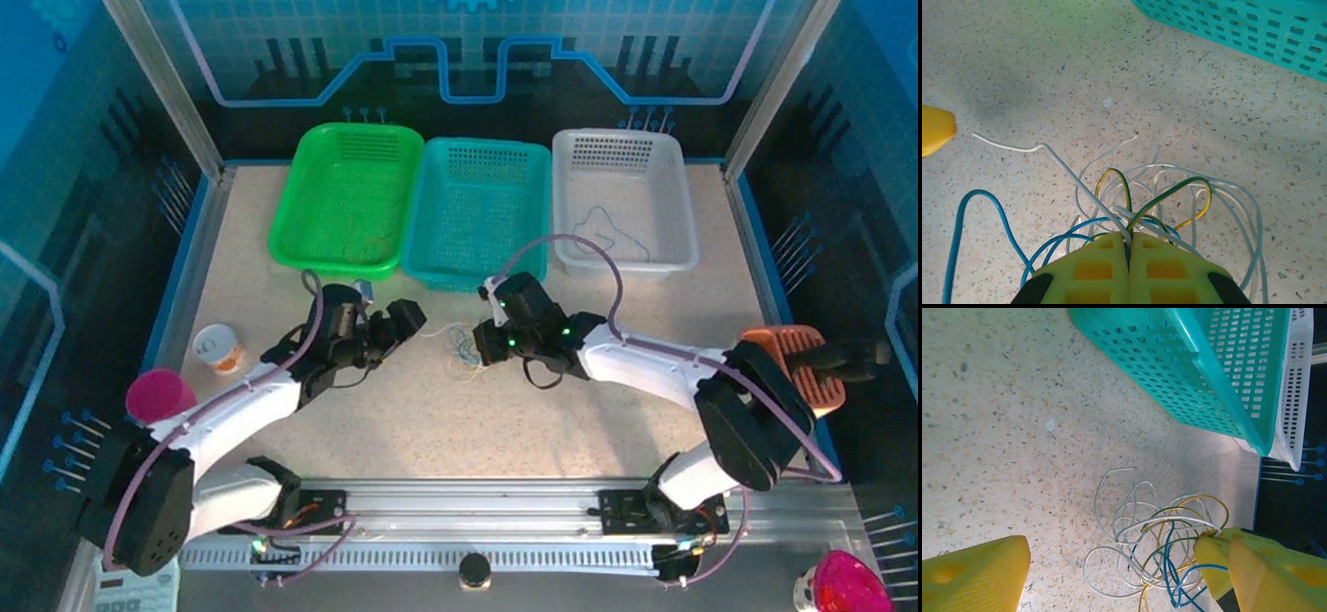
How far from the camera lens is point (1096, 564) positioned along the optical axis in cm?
22.7

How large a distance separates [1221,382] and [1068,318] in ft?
0.414

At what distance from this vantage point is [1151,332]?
149 mm

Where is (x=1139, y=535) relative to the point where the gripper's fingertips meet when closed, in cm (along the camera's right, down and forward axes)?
(1.5, 4.9, 18.0)

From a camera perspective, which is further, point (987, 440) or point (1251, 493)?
point (1251, 493)

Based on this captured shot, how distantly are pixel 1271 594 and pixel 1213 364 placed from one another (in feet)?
0.392

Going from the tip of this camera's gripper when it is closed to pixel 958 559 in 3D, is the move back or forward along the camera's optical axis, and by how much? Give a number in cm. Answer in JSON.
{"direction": "back", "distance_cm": 2.1}

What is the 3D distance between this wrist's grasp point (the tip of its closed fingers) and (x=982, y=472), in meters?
0.108

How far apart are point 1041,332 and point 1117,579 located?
23.2cm

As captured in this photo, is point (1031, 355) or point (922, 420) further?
point (1031, 355)

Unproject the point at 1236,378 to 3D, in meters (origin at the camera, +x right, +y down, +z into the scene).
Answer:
(0.142, -0.102, 0.309)

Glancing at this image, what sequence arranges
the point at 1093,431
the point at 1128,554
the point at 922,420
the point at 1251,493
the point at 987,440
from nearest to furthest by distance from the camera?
the point at 922,420 < the point at 987,440 < the point at 1093,431 < the point at 1128,554 < the point at 1251,493

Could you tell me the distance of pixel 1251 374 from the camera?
0.302m

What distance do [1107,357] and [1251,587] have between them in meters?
0.205

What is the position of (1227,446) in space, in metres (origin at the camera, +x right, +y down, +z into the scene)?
(0.200, -0.026, 0.475)

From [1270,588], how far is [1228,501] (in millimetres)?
463

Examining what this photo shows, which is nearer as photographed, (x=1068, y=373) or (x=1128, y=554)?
(x=1068, y=373)

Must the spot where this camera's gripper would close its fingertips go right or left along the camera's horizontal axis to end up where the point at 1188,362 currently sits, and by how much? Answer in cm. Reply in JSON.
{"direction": "right", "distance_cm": 4.2}

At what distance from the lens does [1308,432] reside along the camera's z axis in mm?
671

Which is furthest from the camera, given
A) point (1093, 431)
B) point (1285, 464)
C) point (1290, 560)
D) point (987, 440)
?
point (1285, 464)

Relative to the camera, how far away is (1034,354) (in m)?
0.171

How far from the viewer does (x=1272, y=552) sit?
0.077 meters

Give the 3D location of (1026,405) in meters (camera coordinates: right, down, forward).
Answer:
(-0.067, -0.037, 0.168)

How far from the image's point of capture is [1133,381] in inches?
9.97

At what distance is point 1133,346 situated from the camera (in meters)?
0.175

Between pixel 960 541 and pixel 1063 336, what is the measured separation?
0.156 meters

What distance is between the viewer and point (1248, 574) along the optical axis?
79mm
